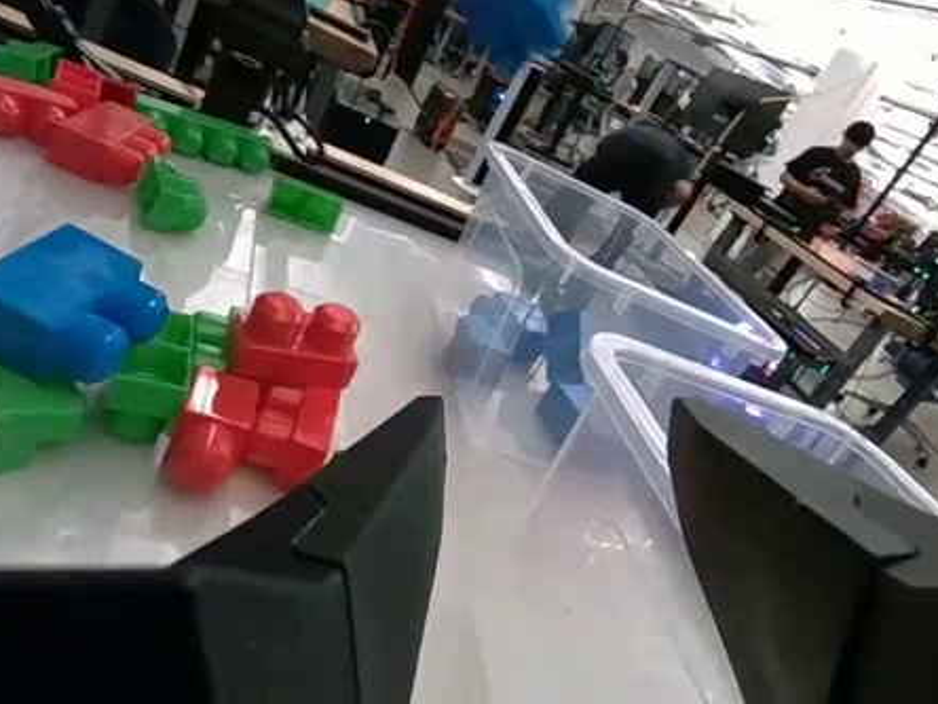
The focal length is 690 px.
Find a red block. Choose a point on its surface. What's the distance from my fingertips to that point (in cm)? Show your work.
Where the fingertips would meet: pixel (553, 441), depth ≈ 10.9 cm
Red block: pixel (292, 347), depth ≈ 35.8 cm
Forward = object depth − fingertip depth = 35.8 − 10.9 = 24.9 cm
Right of the fingertips ≈ -11.2 cm
Down from the fingertips ≈ -0.6 cm
Total distance = √(forward² + right² + down²) = √(24.9² + (-11.2)² + (-0.6)²) = 27.3 cm
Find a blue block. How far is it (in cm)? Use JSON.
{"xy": [58, 309], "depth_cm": 27.1}
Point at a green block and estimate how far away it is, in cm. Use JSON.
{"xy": [11, 415], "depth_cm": 25.8}
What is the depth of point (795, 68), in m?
4.799
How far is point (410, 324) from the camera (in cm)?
56.6
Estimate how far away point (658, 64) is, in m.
4.953
